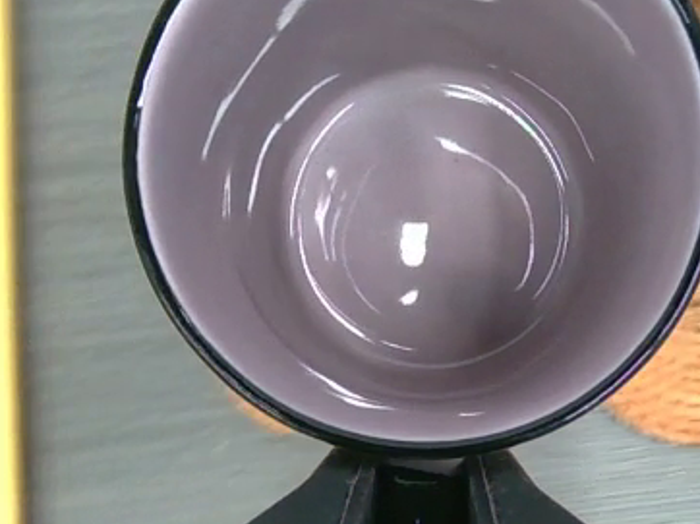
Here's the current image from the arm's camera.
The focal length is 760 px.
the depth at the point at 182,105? Maybe 5.0 in.
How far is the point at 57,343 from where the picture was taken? Estimated at 12.5 in.
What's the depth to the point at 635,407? Somewhere near 11.1 in.
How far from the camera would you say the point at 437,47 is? Somewhere near 5.7 in.
